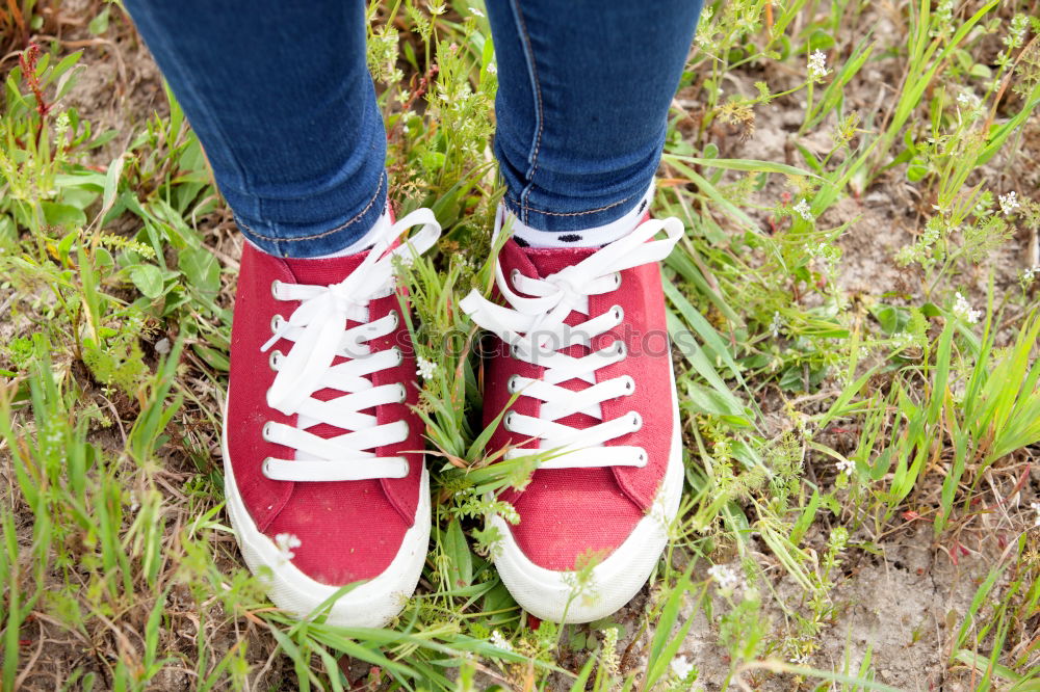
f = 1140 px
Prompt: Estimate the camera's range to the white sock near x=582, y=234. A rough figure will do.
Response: Approx. 0.55 meters

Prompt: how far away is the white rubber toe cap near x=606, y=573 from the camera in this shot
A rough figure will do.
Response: Approx. 0.54 meters

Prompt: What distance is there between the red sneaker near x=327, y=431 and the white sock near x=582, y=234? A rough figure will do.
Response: Approx. 0.16 meters

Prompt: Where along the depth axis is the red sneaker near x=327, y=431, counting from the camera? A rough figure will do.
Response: Approx. 0.55 meters

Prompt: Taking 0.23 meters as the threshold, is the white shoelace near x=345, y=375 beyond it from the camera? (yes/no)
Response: Yes

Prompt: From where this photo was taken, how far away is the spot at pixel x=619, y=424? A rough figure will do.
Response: Approx. 0.57 meters

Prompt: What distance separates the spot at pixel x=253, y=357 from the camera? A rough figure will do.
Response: Approx. 0.57 meters

